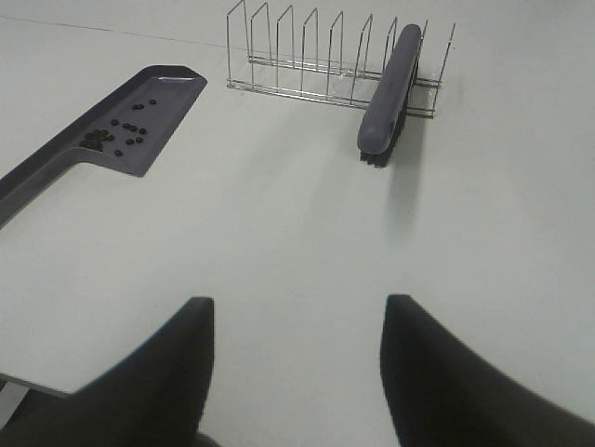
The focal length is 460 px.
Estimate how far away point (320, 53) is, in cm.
74.9
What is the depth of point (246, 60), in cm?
73.0
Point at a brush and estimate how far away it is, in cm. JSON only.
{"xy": [389, 88], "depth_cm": 45.5}
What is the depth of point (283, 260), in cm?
45.7
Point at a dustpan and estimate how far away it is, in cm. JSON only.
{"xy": [103, 129], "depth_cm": 59.0}
